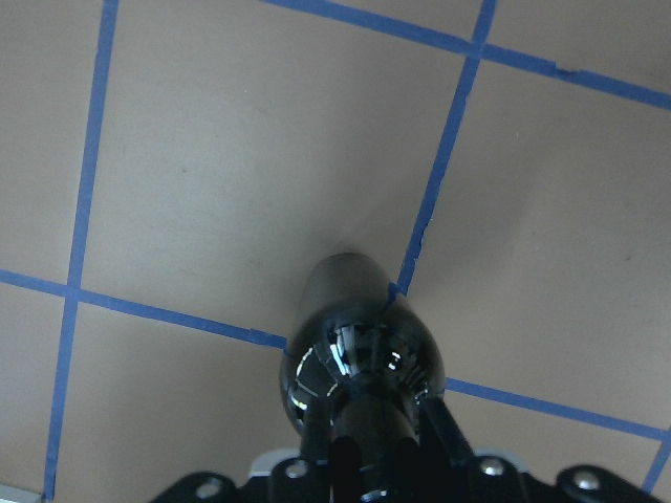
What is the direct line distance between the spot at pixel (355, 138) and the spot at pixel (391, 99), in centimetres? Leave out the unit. 3.6
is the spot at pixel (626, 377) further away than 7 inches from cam yes
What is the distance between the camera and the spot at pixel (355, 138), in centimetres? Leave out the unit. 33.8
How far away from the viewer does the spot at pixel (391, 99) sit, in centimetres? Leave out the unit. 33.1
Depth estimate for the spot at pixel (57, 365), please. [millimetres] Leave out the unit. 387
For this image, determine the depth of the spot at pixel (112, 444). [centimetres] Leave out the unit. 40.4
